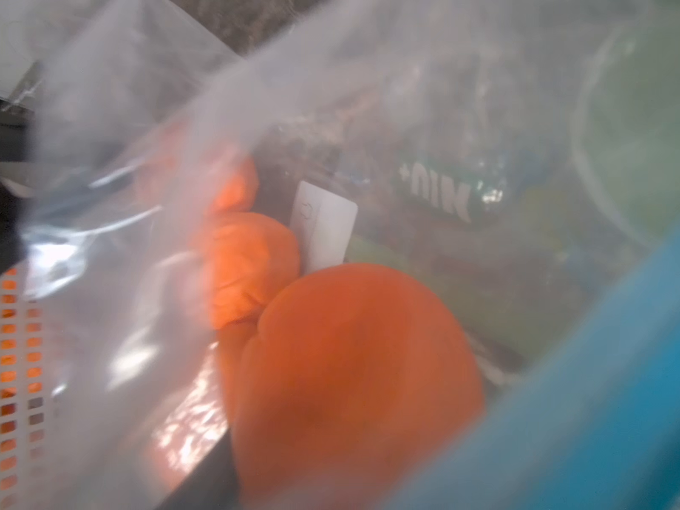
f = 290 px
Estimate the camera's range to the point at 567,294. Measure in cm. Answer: 11.2
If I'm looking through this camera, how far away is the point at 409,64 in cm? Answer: 15.5
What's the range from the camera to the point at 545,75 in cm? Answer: 12.1
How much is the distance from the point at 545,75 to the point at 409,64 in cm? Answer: 6.8
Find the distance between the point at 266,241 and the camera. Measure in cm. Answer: 15.0
